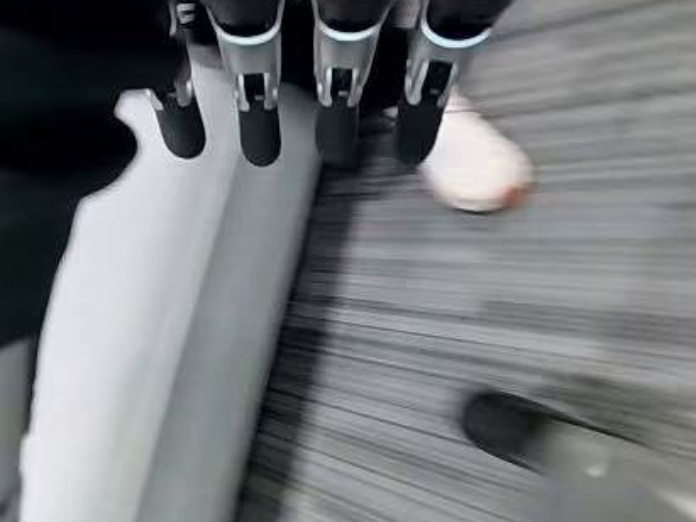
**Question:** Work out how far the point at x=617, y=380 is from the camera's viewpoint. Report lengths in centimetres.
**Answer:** about 57.6 cm

